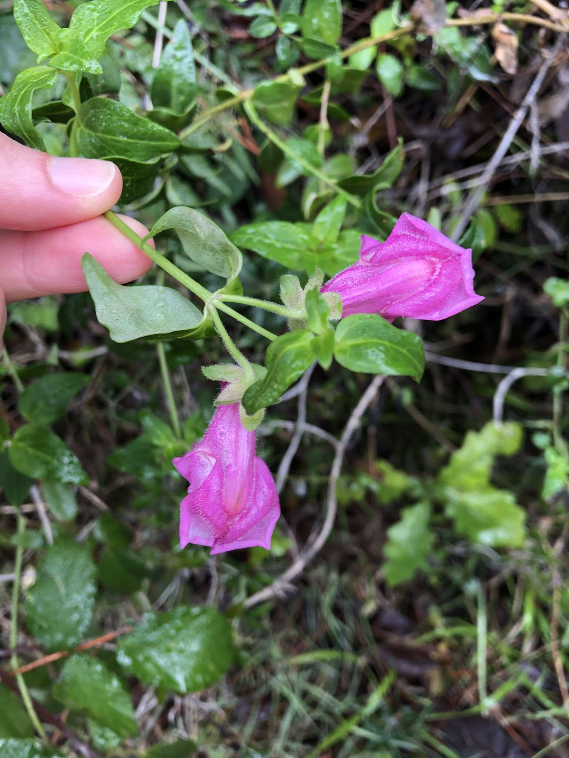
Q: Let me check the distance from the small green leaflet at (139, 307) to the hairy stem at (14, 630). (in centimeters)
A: 13.1cm
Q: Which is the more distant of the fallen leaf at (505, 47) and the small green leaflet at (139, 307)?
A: the fallen leaf
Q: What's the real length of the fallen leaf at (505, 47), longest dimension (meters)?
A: 0.017m
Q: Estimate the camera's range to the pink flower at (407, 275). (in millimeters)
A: 173mm
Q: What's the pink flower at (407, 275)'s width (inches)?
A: 0.9in
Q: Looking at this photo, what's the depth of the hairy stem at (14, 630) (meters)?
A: 0.240m
